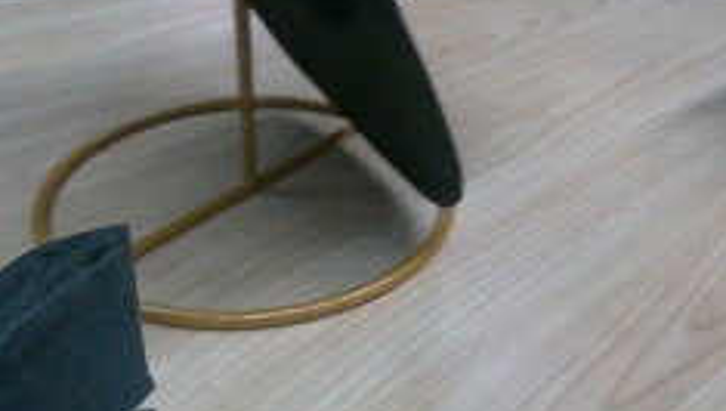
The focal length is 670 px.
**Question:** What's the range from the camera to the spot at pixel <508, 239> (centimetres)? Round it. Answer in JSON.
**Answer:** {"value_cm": 25}

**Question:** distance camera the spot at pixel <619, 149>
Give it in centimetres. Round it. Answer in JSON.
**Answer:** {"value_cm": 31}

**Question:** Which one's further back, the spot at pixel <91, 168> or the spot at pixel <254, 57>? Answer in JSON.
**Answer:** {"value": "spot at pixel <254, 57>"}

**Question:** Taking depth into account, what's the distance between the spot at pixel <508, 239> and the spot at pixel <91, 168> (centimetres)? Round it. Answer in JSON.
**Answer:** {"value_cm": 17}

